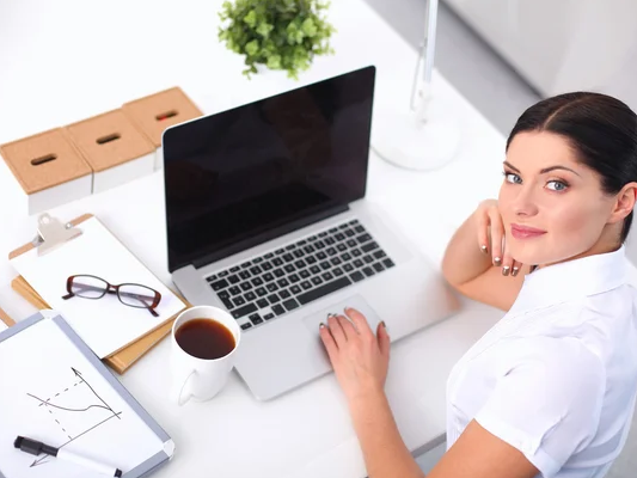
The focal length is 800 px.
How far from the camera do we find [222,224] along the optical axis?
1272 mm

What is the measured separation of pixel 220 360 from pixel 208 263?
257mm

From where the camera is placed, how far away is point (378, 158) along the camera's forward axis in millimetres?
1532

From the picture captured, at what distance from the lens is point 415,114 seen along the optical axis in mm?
1535

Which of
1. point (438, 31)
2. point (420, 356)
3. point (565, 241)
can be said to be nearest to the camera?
point (565, 241)

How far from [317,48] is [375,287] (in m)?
0.47

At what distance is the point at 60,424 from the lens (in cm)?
107

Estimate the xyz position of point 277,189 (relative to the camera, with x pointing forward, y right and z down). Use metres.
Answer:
(1.31, -0.07, -0.08)

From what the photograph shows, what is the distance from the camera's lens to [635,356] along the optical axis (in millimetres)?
1032

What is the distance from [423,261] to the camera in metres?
1.36

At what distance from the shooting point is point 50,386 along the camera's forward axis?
3.62ft

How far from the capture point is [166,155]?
3.73ft

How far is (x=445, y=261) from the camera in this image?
1331 mm

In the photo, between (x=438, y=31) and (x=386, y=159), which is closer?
(x=386, y=159)

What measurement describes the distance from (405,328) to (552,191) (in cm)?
35

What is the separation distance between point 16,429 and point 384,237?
66 cm

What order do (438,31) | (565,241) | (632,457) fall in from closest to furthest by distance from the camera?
(565,241), (632,457), (438,31)

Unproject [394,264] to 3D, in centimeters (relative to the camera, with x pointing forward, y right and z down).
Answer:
(134, 13, 4)

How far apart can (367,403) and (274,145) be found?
43 centimetres

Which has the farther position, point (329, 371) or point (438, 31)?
point (438, 31)

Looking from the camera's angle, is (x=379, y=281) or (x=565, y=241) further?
(x=379, y=281)

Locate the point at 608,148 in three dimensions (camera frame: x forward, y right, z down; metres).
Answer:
(0.99, 0.36, -0.11)

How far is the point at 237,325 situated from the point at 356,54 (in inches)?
32.6
